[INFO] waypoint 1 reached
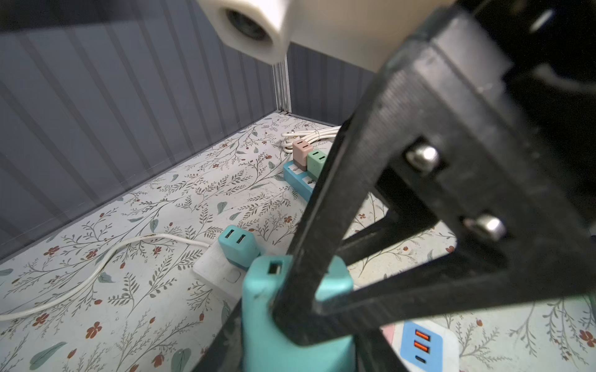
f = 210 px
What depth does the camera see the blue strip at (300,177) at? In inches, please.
15.7 inches
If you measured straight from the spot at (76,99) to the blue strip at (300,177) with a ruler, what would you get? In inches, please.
16.6 inches
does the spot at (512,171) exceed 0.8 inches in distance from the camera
Yes
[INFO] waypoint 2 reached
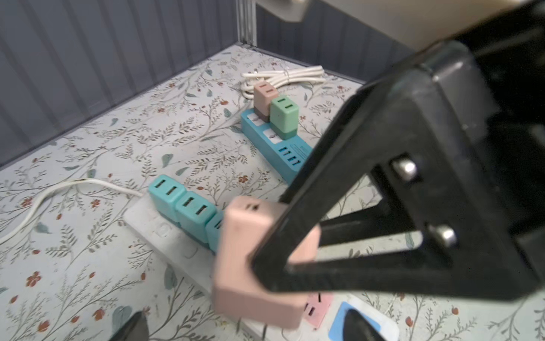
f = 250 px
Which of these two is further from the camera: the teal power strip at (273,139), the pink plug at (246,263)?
The teal power strip
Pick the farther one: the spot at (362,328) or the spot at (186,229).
The spot at (186,229)
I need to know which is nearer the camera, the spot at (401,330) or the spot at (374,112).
The spot at (374,112)
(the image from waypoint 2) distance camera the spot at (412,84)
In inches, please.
2.7 inches
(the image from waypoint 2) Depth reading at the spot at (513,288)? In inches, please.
2.9 inches
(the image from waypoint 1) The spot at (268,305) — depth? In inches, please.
2.9 inches
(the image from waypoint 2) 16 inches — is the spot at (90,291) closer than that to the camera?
Yes
